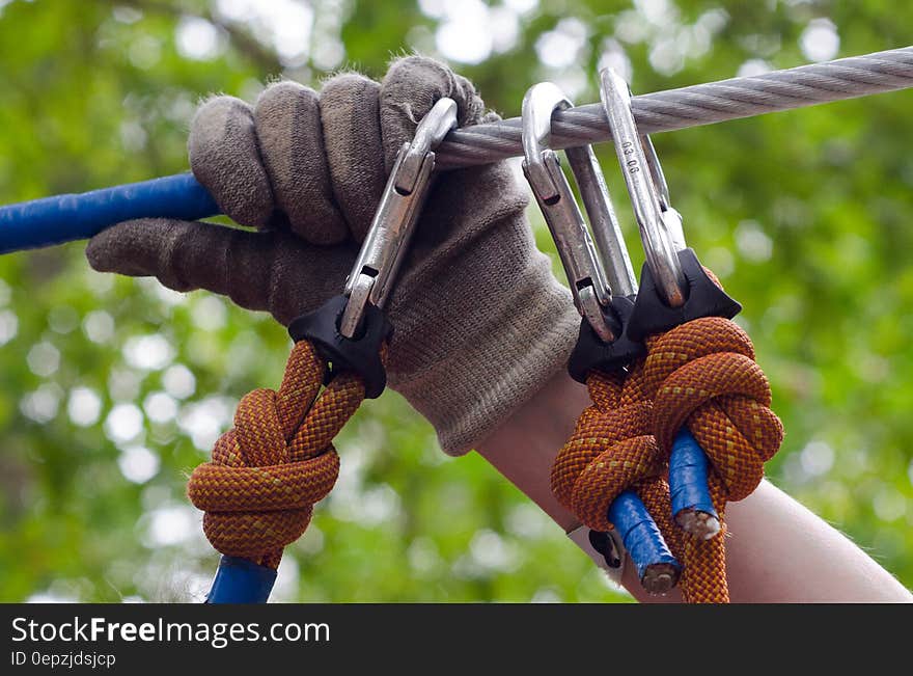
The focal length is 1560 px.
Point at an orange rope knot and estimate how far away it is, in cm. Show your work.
Pixel: (718, 423)
Edges: (706, 319), (722, 601)
Apparent span = √((722 − 706)² + (601 − 319)²) = 282 px
True span ≈ 8.3 cm
Depth = focal length × true span / apparent span = 1560 × 8.3 / 282 = 45.9 cm
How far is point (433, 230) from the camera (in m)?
0.566
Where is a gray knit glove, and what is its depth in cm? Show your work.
Pixel: (323, 219)
Edges: (190, 140), (568, 352)
Apparent span = √((568 − 190)² + (352 − 140)²) = 433 px
True span ≈ 15.7 cm
Depth = focal length × true span / apparent span = 1560 × 15.7 / 433 = 56.6 cm
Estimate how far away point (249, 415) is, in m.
0.498
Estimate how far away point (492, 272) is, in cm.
57.0
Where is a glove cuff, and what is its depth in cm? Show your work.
Pixel: (497, 356)
Edges: (435, 429), (559, 284)
Apparent span = √((559 − 435)² + (429 − 284)²) = 191 px
True span ≈ 7.0 cm
Depth = focal length × true span / apparent span = 1560 × 7.0 / 191 = 57.2 cm
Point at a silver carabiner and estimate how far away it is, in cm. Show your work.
Pixel: (570, 213)
Edges: (532, 86), (613, 340)
Apparent span = √((613 − 532)² + (340 − 86)²) = 267 px
True span ≈ 8.6 cm
Depth = focal length × true span / apparent span = 1560 × 8.6 / 267 = 50.2 cm
